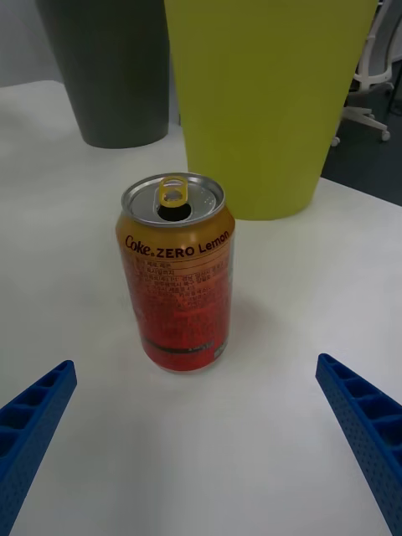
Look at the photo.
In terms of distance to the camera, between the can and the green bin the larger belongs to the green bin.
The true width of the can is 6.2 centimeters.
